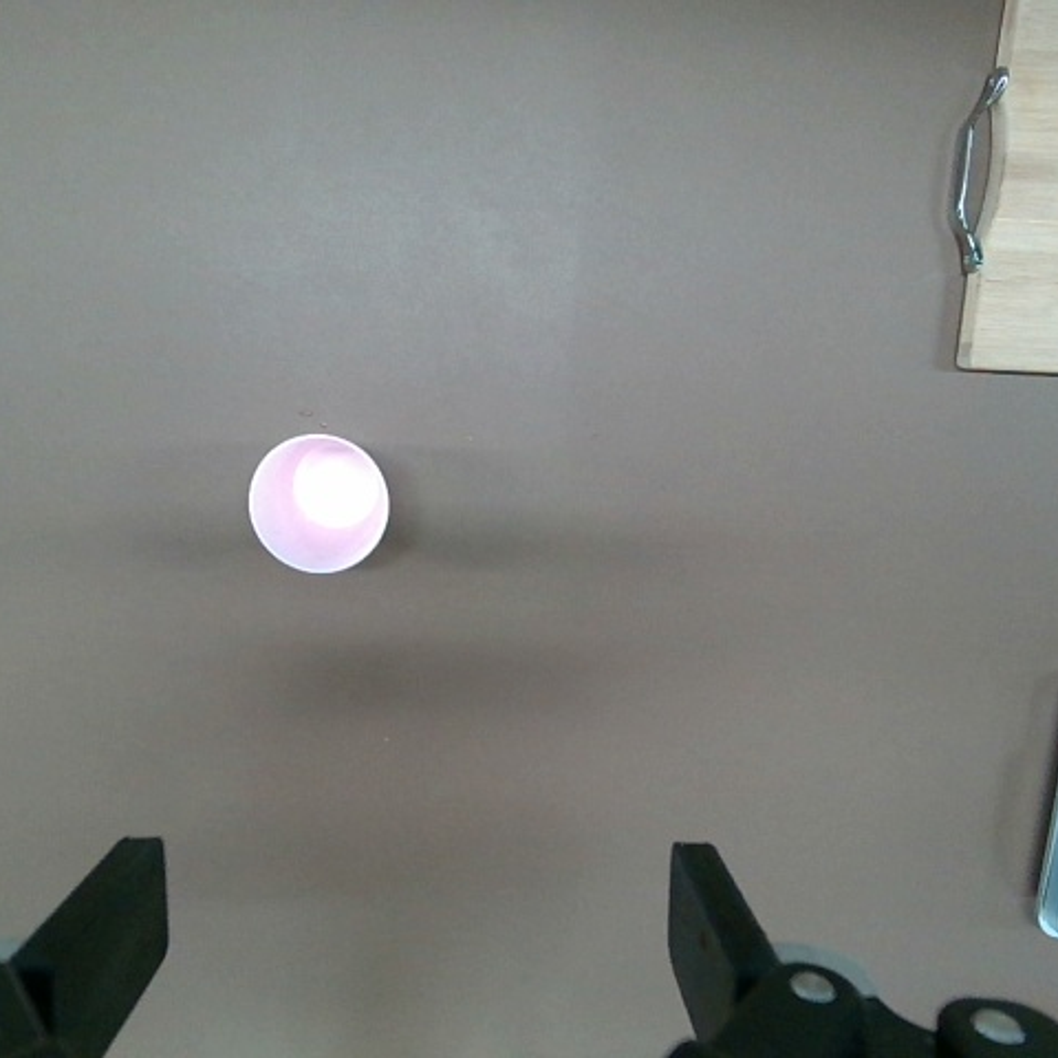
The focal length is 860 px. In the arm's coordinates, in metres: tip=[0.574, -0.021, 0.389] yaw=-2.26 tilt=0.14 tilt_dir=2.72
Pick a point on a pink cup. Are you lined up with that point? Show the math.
Pink cup: at (320, 505)
Spot straight below the gripper: (437, 501)
Gap right in the picture ≈ -0.074 m
Gap up in the picture ≈ 0.000 m
Picture right, in the arm's axes = (cos(yaw), sin(yaw)) = (cos(-2.26), sin(-2.26)) = (-0.636, -0.772)
Picture up, in the arm's axes = (-sin(yaw), cos(yaw)) = (0.772, -0.636)
Move = gap right · picture right + gap up · picture up = -0.074 · (-0.636, -0.772) + 0.000 · (0.772, -0.636) = (0.047, 0.057) m
Target = tip + move = (0.574, -0.021) + (0.047, 0.057) = (0.621, 0.036) m
Length of the move = √(0.047² + 0.057²) = 0.074 m
Lined up (within 0.02 m)? 0.074 ≥ 0.02, so no
